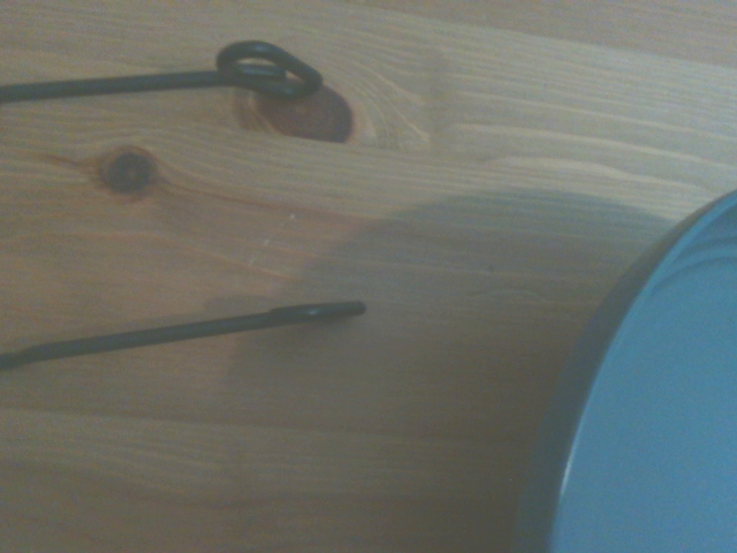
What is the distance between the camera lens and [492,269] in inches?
9.08

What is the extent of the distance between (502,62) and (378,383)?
11.5cm

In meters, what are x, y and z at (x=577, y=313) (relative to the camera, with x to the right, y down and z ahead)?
(0.069, 0.013, 0.233)

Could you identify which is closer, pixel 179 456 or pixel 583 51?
pixel 179 456

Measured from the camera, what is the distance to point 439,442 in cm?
22.2

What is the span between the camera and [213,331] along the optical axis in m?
0.22

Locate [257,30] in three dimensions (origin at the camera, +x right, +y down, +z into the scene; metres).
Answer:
(-0.036, -0.079, 0.227)

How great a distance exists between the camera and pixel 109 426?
210 millimetres

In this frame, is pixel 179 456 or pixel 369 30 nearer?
pixel 179 456

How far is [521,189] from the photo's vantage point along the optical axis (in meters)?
0.23

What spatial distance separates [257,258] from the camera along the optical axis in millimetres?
220

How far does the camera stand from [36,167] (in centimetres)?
21.5

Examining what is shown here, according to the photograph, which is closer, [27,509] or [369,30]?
[27,509]

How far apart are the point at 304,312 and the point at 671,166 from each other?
0.14 metres

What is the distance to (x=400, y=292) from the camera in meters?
0.23

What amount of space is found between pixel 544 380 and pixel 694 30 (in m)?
0.14

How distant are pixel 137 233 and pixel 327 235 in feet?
0.19

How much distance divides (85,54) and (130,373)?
0.10 metres

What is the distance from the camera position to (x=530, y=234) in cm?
23.3

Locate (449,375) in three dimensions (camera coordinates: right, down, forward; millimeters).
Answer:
(26, 32, 225)

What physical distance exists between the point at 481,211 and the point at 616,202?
47 millimetres
